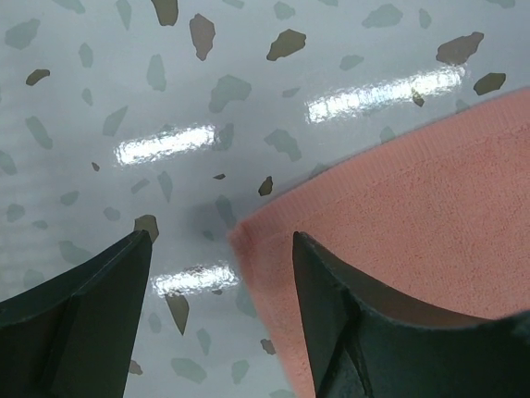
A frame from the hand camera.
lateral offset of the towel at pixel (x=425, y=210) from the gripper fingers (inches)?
Right 3.8 inches

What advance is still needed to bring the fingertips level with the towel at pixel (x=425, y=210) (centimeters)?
2.1 centimeters

